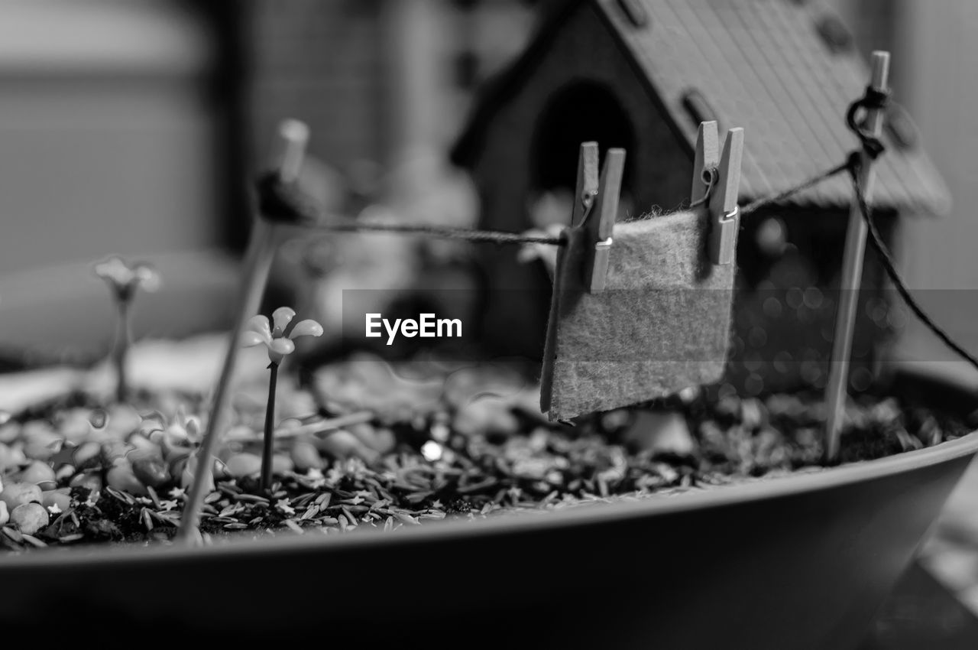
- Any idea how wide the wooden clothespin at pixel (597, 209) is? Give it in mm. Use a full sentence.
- The wooden clothespin at pixel (597, 209) has a width of 7 mm.
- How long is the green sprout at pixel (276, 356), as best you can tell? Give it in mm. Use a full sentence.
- The object referred to as the green sprout at pixel (276, 356) is roughly 30 mm long.
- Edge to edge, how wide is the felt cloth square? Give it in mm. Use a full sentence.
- The felt cloth square is roughly 32 mm across.
